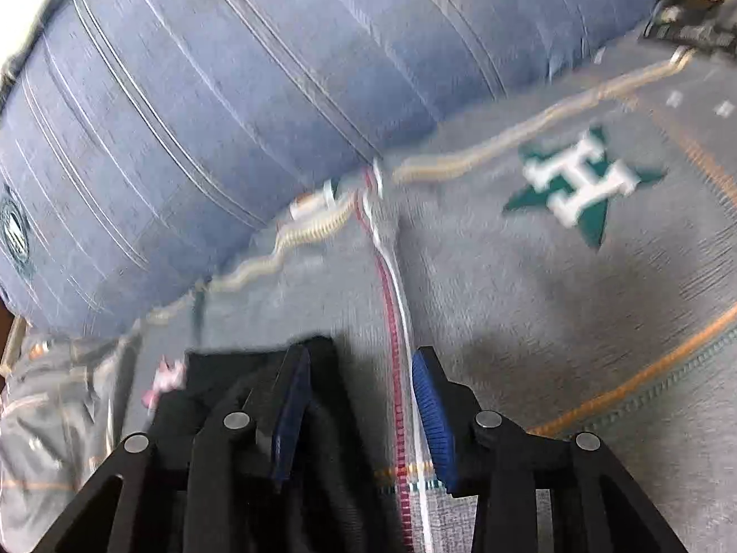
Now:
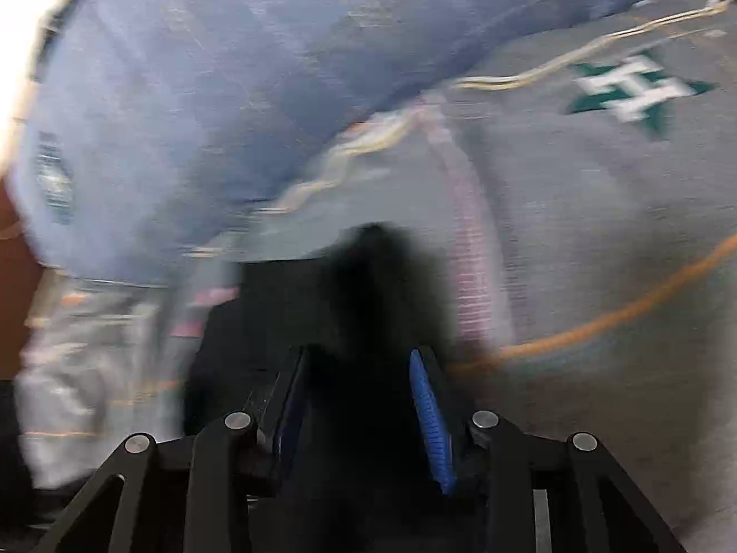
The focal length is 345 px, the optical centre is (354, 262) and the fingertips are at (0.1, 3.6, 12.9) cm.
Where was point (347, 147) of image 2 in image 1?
[287, 232]
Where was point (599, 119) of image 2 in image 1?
[537, 221]
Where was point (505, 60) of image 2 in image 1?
[448, 140]
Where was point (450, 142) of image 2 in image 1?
[383, 243]
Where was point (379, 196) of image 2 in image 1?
[317, 291]
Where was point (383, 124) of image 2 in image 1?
[323, 208]
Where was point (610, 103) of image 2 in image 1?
[551, 200]
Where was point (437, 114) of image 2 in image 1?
[375, 205]
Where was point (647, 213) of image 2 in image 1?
[572, 336]
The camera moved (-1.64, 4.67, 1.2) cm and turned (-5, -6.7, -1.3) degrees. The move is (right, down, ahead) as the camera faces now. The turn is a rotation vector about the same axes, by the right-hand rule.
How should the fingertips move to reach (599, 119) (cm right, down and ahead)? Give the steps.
In image 1: (537, 221)
Lens distortion: too large to triangulate
Depth ≈ 14.8 cm
Right of the camera ≈ 14.1 cm
Down from the camera ≈ -8.2 cm
From the fingertips = (right, down, depth) - fingertips = (14.1, -8.2, 14.8) - (0.1, 3.6, 12.9) = (14.0, -11.8, 1.9) cm
Between the fingers? no
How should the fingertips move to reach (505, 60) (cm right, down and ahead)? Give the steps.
In image 1: (448, 140)
Lens distortion: too large to triangulate
Depth ≈ 23.6 cm
Right of the camera ≈ 12.8 cm
Down from the camera ≈ -17.2 cm
From the fingertips = (right, down, depth) - fingertips = (12.8, -17.2, 23.6) - (0.1, 3.6, 12.9) = (12.7, -20.8, 10.7) cm
Between the fingers? no
